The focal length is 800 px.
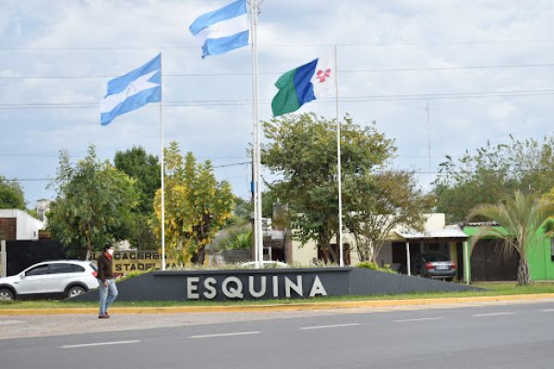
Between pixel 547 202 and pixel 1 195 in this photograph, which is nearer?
pixel 547 202

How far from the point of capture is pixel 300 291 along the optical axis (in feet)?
74.4

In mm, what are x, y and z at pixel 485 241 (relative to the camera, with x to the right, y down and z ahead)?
(10905, 2974, 41781)

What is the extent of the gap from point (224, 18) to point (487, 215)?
12.0 meters

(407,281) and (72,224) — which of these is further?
(72,224)

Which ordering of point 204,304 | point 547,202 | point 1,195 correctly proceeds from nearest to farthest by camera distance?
point 204,304 < point 547,202 < point 1,195

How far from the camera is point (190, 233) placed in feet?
116

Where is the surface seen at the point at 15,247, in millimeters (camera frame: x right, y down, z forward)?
(-12643, 3055, 38531)

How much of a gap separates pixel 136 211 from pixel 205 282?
42389 millimetres

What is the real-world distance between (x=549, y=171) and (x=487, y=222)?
14058mm

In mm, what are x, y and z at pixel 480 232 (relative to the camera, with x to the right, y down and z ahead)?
(7206, 1683, 28234)

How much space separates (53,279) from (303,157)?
39.7 ft

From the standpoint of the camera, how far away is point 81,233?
3584cm

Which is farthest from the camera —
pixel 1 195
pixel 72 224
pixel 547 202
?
pixel 1 195

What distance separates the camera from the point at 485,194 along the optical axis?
193 feet

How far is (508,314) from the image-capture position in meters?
17.9

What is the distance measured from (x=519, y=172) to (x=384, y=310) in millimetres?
41529

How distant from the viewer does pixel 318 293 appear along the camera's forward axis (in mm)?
22781

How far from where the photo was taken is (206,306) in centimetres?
2122

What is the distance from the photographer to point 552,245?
1630 inches

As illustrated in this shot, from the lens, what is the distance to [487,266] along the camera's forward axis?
42.0 meters

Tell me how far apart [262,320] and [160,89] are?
885 cm

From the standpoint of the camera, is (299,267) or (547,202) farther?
(547,202)
